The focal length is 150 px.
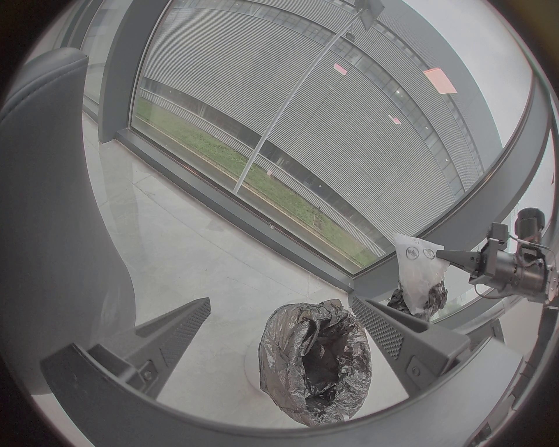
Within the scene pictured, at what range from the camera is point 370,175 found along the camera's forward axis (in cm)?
43.7

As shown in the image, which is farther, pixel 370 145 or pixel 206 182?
pixel 206 182

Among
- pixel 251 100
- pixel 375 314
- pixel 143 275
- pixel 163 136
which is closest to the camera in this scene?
pixel 375 314

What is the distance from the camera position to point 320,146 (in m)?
0.427

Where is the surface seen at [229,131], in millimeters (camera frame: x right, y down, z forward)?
(-167, -318, 447)

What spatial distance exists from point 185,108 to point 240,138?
0.839 feet

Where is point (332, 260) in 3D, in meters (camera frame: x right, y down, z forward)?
(0.255, 0.170, 0.687)

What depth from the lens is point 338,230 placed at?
59.2cm

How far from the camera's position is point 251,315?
39.9cm

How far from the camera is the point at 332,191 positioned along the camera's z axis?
19.88 inches

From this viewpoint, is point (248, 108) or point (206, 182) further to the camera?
point (206, 182)

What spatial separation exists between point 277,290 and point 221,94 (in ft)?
2.253

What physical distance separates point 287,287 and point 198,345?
1.127 ft

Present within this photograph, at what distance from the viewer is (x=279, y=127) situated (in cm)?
41.7

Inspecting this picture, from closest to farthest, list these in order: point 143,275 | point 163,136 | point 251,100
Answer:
point 143,275, point 251,100, point 163,136

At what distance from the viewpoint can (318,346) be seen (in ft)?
1.061

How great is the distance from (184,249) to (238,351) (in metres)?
0.324

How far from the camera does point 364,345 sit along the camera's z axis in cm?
25.0

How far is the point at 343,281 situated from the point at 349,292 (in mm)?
84

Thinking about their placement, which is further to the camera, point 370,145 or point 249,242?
point 249,242

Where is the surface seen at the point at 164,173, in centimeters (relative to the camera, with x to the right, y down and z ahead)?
(-45.0, -20.3, 48.7)

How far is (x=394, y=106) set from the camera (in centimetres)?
29.3

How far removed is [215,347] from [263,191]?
516mm
